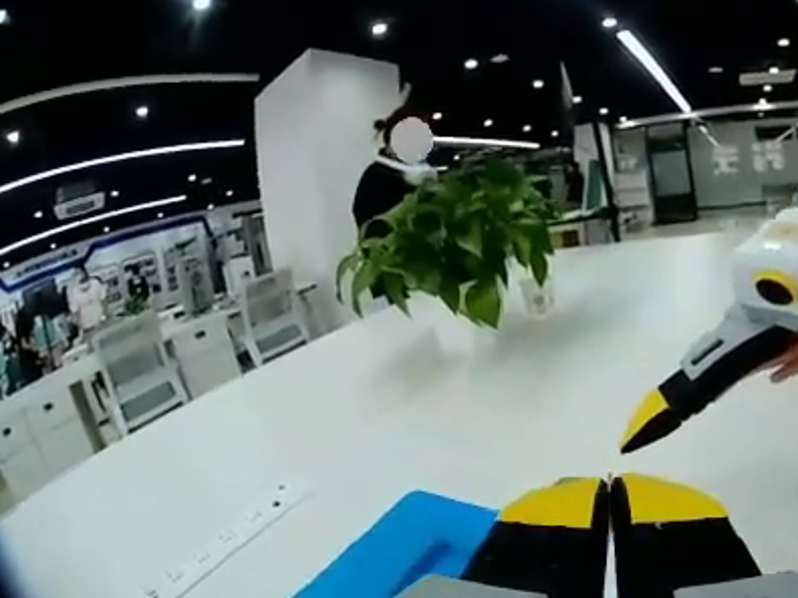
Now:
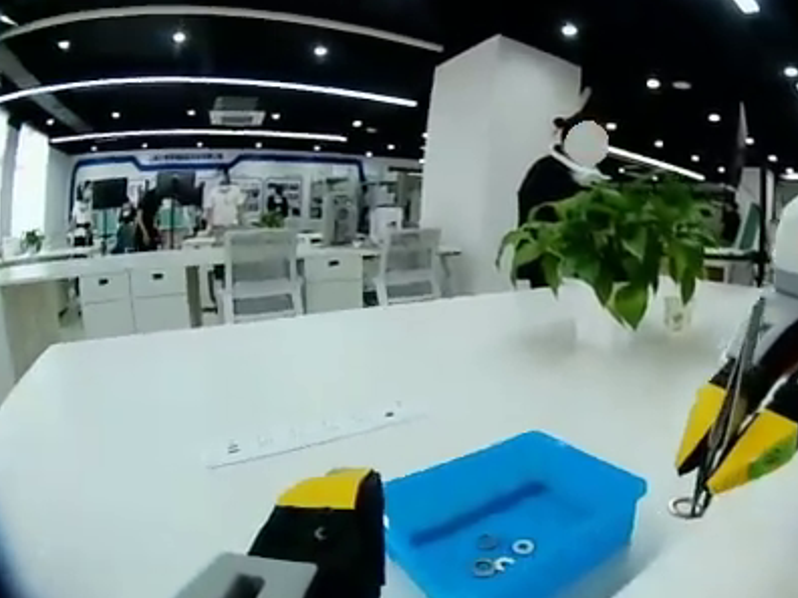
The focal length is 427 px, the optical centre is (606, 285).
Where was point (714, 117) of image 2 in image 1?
[537, 84]
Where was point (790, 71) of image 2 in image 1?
[609, 22]
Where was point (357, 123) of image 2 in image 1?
[192, 177]
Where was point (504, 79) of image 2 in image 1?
[323, 94]
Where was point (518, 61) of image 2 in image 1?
[333, 72]
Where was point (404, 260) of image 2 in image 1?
[265, 310]
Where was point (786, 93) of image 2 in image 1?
[608, 45]
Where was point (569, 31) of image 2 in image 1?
[379, 29]
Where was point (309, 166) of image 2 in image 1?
[157, 235]
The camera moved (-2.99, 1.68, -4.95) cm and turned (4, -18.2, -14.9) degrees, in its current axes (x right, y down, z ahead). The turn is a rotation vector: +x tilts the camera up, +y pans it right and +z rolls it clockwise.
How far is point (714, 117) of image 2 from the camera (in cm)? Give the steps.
Match in image 1: (537, 84)
Lens distortion: too large to triangulate
Estimated depth ≈ 503.0 cm
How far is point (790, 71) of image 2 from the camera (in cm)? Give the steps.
Match in image 1: (609, 22)
Lens distortion: too large to triangulate
Estimated depth ≈ 347.2 cm
